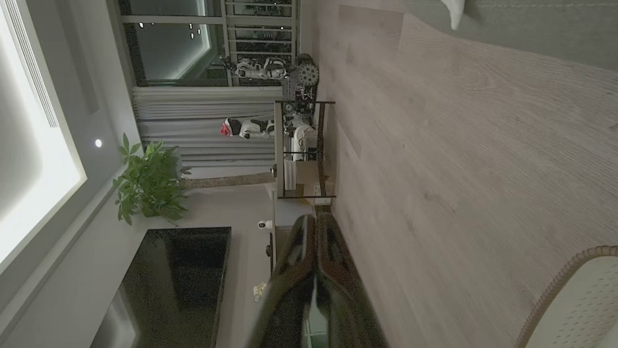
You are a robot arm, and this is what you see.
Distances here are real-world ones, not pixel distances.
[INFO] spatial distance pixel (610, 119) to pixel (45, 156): 3.87 m.
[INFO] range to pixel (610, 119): 0.46 m.
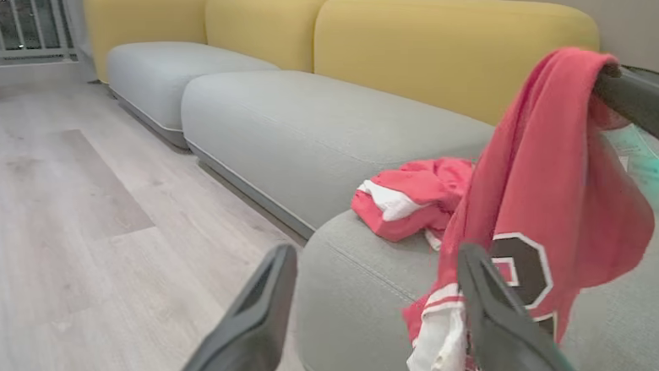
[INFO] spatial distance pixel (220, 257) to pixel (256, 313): 1.11 m.
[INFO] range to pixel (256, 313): 0.09 m.
